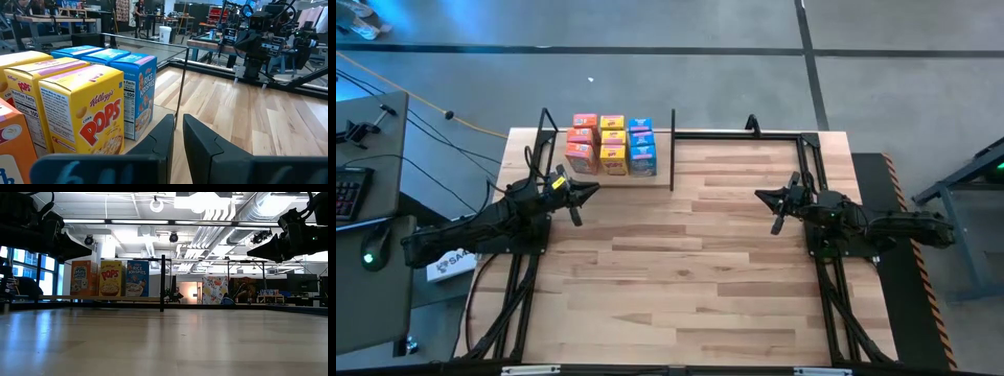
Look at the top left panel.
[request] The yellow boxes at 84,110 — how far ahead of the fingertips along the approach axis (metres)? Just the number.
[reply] 0.042
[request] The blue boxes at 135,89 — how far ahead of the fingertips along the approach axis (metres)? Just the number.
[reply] 0.112
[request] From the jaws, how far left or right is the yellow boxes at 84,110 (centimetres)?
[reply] 8.5 left
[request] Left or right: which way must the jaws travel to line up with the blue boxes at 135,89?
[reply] left
